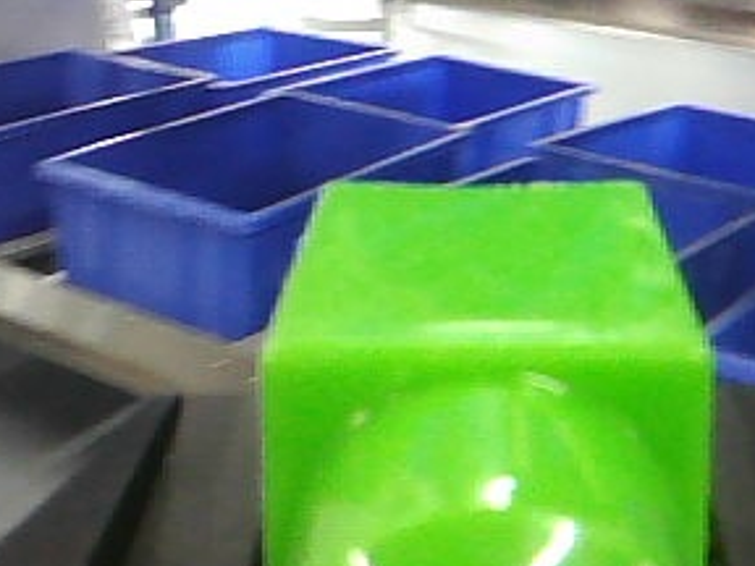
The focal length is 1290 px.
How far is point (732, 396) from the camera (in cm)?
11.4
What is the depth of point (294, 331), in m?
0.092
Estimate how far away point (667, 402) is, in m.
0.089
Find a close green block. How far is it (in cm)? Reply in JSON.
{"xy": [491, 509], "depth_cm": 8.2}
